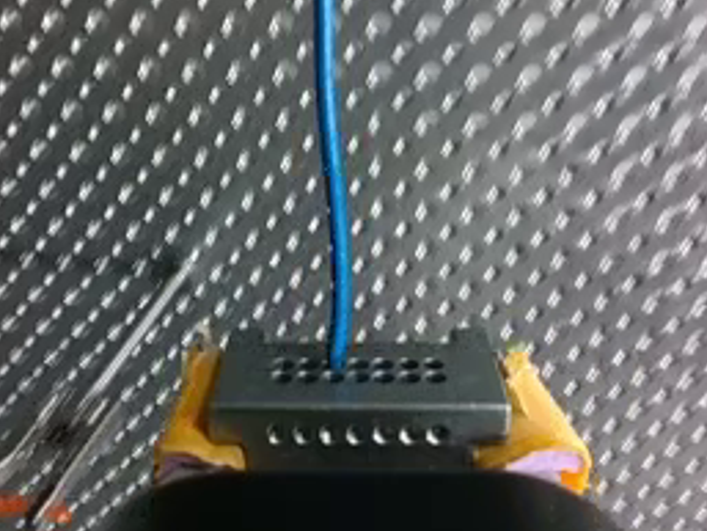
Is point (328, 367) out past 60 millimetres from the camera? yes
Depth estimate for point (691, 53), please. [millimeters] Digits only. 314
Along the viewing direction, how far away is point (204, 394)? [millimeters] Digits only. 123
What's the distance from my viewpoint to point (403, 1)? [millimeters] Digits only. 325
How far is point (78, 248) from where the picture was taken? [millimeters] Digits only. 409
